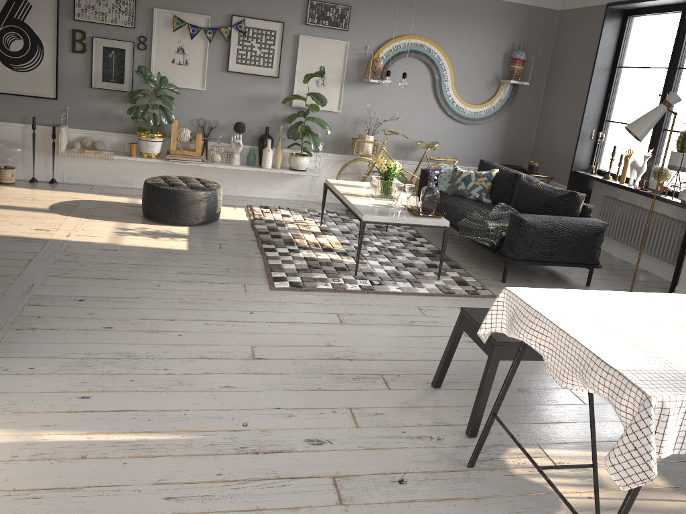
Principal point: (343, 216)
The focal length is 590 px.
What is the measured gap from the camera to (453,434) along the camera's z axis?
8.81ft

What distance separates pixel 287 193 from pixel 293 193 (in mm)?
81

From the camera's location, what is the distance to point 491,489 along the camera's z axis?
2.34m

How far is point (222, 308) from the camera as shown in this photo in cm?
373

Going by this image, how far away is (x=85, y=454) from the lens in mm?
2241

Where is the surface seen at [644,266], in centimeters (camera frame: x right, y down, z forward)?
(306, 50, 601)

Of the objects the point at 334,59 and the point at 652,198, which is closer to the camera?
the point at 652,198

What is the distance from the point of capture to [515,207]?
5.78 meters

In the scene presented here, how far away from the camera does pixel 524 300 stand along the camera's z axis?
7.21ft

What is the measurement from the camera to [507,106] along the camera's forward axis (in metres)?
7.41

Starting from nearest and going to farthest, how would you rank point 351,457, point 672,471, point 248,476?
point 248,476 → point 351,457 → point 672,471

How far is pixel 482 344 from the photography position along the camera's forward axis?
2737mm

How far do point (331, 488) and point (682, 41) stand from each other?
214 inches

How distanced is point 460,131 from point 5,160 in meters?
5.09

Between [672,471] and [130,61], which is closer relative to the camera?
[672,471]

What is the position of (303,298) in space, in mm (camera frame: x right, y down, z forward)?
(-273, 560, 4062)

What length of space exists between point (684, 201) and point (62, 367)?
5.04 metres

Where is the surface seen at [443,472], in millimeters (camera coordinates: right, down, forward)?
(409, 1040, 2403)

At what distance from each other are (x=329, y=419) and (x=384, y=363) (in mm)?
675

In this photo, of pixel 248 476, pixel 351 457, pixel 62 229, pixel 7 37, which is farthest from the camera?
pixel 7 37

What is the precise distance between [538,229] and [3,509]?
404 cm

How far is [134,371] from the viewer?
9.38 ft

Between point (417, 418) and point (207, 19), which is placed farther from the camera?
point (207, 19)
